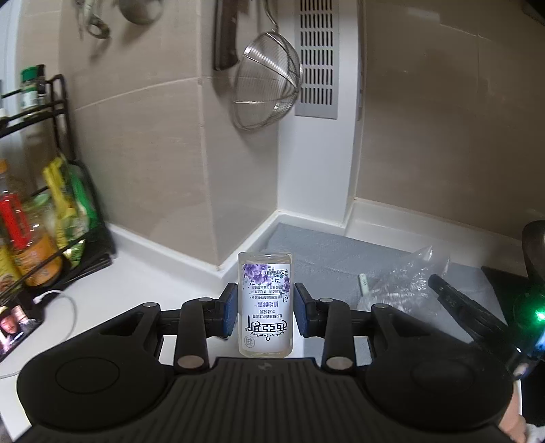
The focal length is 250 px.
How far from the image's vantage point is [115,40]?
25.9cm

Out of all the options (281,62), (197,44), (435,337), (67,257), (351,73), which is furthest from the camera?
(67,257)

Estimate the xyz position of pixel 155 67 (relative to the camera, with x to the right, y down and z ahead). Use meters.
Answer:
(-0.146, -0.208, 0.259)

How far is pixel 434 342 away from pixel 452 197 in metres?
0.595

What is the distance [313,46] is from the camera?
1.174ft

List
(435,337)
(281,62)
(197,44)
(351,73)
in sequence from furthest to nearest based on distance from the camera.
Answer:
(351,73)
(281,62)
(197,44)
(435,337)

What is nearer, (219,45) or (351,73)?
(219,45)

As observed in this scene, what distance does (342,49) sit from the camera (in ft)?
1.120

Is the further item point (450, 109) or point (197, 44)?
point (450, 109)

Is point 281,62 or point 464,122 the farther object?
point 464,122

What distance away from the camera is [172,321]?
0.092 metres

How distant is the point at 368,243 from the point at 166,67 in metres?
0.473

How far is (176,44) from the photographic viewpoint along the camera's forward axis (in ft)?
0.764

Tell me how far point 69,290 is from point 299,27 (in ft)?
2.210

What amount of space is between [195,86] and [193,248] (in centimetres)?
24.1

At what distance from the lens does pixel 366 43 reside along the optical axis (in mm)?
415

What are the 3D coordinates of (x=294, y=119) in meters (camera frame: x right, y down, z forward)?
(0.052, -0.201, 0.442)

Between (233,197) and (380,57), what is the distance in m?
0.447

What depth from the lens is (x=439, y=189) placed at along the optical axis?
50.2 cm

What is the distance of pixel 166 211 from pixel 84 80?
32.0cm

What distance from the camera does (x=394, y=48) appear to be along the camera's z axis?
1.301ft

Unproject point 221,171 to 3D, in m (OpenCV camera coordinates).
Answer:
(-0.062, -0.075, 0.337)

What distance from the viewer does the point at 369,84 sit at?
468 mm
